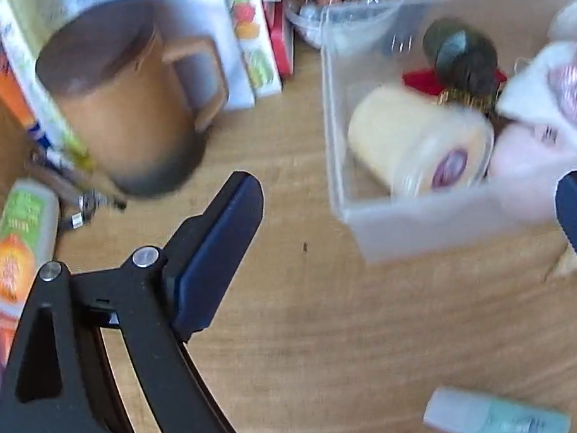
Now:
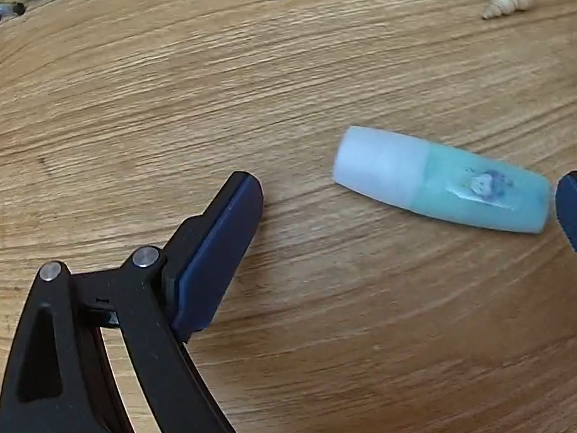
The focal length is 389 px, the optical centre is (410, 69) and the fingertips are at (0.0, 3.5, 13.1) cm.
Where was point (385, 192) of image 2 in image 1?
[458, 428]
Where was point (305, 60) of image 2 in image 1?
[401, 325]
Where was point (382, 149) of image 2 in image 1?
[459, 406]
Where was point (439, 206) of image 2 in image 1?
out of view
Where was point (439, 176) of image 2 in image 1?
[494, 423]
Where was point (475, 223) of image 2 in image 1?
out of view
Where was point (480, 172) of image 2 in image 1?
[523, 418]
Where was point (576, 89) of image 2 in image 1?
out of view
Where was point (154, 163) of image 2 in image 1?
[284, 393]
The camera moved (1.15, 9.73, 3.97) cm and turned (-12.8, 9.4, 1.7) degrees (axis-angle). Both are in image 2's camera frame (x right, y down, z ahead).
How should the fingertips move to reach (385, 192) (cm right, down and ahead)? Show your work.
In image 1: (458, 428)
Lens distortion: too large to triangulate
Estimated depth ≈ 11.6 cm
Right of the camera = (x - centre x) · depth / focal length = (385 - 410) · 11.6 / 389 = -0.7 cm
Down from the camera = (y - centre y) · depth / focal length = (192 - 69) · 11.6 / 389 = 3.7 cm
Offset = (right, down, depth) - fingertips = (-0.7, 3.7, 11.6) - (0.0, 3.5, 13.1) = (-0.7, 0.2, -1.5) cm
Between the fingers? yes
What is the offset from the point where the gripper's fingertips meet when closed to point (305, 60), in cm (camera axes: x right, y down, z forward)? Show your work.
In image 1: (401, 325)
Lens distortion: too large to triangulate
Estimated depth ≈ 15.6 cm
Right of the camera = (x - centre x) · depth / focal length = (305 - 410) · 15.6 / 389 = -4.2 cm
Down from the camera = (y - centre y) · depth / focal length = (60 - 69) · 15.6 / 389 = -0.4 cm
Offset = (right, down, depth) - fingertips = (-4.2, -0.4, 15.6) - (0.0, 3.5, 13.1) = (-4.2, -3.9, 2.5) cm
Between the fingers? no
